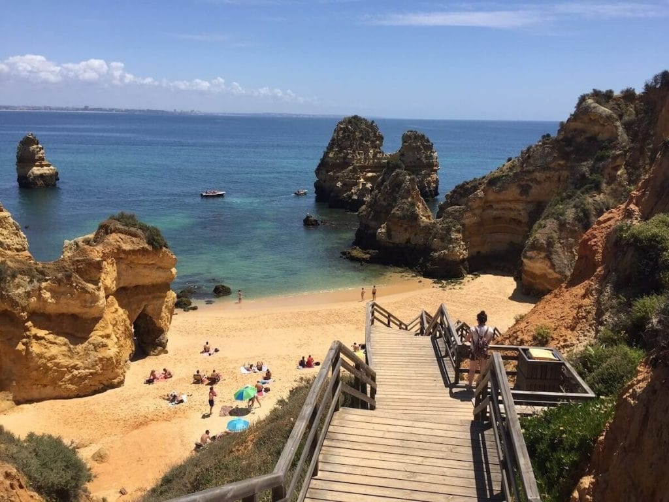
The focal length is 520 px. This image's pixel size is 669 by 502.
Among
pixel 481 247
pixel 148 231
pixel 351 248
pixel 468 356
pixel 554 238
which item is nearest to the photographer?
pixel 468 356

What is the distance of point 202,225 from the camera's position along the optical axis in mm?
54375

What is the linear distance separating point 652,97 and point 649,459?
1434 inches

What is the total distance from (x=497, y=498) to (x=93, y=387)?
16903mm

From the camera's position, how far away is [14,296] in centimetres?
1662

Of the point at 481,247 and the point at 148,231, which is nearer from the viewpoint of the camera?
the point at 148,231

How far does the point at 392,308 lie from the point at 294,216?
31722 mm

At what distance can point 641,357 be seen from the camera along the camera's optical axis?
24.6 ft

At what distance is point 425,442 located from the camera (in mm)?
6621

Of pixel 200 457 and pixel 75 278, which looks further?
pixel 75 278

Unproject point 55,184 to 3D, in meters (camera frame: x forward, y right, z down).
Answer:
(74.94, -40.07, -9.63)

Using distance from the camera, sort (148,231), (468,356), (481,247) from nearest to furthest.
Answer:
(468,356)
(148,231)
(481,247)

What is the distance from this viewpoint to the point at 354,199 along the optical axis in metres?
63.6

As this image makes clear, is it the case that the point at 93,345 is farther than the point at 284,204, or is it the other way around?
the point at 284,204

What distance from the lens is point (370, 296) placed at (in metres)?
33.8

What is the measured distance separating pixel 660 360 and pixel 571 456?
62.9 inches

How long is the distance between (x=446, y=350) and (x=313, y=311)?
19.3 m

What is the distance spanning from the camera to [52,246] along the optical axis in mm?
43938

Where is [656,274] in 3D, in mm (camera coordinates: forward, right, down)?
(9445, 5832, 420)

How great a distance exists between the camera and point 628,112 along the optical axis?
34.1 metres

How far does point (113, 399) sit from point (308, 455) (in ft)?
48.4

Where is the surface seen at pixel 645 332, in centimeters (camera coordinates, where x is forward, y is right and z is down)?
(659, 394, 103)

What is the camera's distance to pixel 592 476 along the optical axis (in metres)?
5.27
